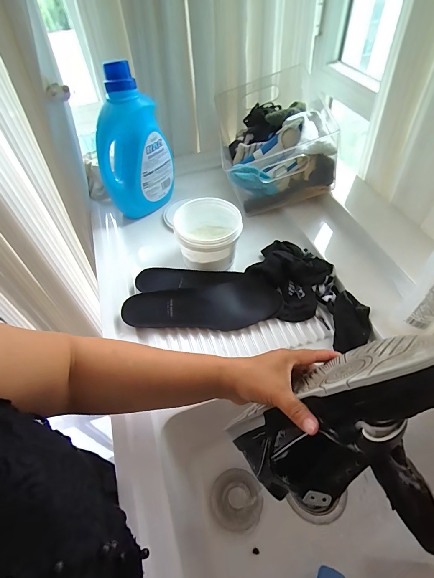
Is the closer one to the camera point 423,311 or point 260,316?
point 423,311

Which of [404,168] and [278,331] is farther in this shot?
[404,168]

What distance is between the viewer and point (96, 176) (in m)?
0.765

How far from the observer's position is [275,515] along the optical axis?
53.0 cm

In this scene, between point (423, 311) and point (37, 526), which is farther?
point (423, 311)

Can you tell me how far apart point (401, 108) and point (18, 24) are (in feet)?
2.093

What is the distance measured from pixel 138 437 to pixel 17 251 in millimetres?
634

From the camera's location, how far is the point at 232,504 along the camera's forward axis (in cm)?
52.4

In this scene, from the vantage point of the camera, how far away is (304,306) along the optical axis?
21.81 inches

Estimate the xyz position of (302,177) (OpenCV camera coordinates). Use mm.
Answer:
(184, -240, 668)

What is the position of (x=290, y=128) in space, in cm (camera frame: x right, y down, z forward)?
(15.6, -34.1, 65.9)

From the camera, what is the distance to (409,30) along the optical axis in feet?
1.584

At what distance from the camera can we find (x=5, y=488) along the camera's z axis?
0.191m

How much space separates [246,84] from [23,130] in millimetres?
539

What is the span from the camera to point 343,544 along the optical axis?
1.596 feet

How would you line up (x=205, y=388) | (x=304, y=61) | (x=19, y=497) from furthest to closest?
(x=304, y=61) > (x=205, y=388) > (x=19, y=497)

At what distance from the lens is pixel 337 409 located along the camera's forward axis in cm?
30.8

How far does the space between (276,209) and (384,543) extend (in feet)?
2.090

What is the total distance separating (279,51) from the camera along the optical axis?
29.62 inches

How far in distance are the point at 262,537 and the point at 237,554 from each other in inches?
1.84

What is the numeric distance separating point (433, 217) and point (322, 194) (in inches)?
8.68

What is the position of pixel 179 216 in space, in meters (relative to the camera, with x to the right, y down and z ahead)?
(-0.075, -0.143, 0.619)

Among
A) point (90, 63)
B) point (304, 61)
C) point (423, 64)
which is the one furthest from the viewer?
point (304, 61)
